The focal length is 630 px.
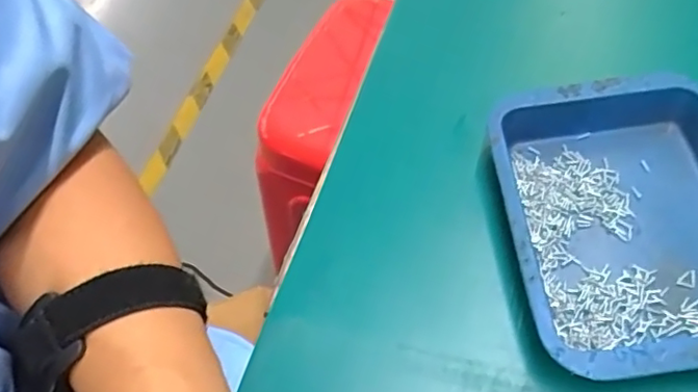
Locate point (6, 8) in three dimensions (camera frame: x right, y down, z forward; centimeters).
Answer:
(-12.5, -6.8, 24.9)

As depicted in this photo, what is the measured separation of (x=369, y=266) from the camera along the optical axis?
1.044 feet

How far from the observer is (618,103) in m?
0.324

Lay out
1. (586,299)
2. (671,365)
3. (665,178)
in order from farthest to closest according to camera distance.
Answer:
1. (665,178)
2. (586,299)
3. (671,365)

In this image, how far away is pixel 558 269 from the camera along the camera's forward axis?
11.40 inches

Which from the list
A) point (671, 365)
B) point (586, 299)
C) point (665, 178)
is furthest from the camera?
point (665, 178)

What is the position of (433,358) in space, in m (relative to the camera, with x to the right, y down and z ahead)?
(0.038, 0.073, 0.278)

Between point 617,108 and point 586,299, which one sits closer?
point 586,299

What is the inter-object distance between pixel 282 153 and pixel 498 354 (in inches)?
18.88

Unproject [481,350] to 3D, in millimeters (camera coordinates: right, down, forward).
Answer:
(60, 70, 278)

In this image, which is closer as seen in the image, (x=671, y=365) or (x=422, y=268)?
(x=671, y=365)

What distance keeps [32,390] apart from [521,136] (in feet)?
0.873

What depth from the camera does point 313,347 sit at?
0.946ft

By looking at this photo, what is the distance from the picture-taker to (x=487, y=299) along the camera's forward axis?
0.294m

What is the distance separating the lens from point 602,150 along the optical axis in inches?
13.06

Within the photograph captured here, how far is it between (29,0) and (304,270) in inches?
6.36

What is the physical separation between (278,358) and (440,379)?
0.074m

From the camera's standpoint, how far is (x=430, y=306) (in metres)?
0.297

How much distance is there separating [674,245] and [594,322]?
5.8 centimetres

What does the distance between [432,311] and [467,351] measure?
1.05 inches

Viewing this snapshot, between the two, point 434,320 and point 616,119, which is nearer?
point 434,320

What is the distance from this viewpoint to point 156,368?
0.245 metres

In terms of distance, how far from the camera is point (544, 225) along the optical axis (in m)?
0.301
